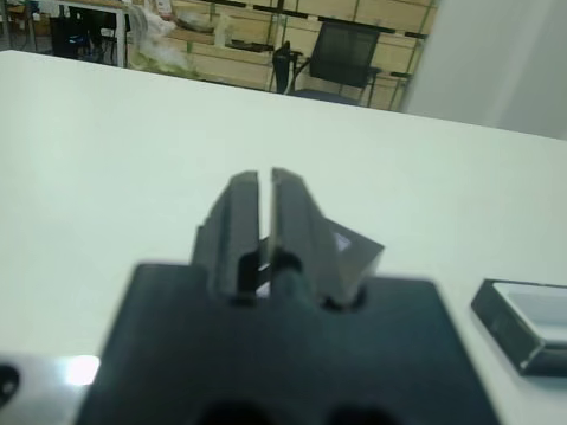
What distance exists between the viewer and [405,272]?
0.237 metres

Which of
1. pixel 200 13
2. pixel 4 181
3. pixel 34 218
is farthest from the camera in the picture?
pixel 200 13

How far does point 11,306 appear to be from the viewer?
156 mm

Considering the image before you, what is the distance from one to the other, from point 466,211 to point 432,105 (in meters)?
2.098

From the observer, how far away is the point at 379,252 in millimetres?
207

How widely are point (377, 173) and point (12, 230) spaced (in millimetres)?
332

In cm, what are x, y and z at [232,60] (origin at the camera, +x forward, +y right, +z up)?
(226.9, -33.6, 100.0)

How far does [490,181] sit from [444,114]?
6.522 ft

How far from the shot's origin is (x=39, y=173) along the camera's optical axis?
10.53 inches

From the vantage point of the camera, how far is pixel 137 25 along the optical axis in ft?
6.754

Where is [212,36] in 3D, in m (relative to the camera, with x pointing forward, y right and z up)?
(2.373, -0.492, 1.223)

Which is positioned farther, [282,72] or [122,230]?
[282,72]

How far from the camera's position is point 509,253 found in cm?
28.1

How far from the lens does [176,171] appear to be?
31.1cm

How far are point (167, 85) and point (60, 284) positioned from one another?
1.676 feet

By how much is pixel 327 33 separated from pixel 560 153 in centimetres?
179.2

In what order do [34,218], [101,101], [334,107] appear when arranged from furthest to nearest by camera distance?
[334,107]
[101,101]
[34,218]

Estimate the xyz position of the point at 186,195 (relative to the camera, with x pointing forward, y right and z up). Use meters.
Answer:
(0.276, -0.078, 0.013)

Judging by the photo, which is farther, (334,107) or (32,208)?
(334,107)

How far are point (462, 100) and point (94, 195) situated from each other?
2.314 m

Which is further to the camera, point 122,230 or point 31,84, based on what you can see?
point 31,84

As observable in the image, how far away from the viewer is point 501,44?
1974 mm

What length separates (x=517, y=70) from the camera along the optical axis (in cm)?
198.5
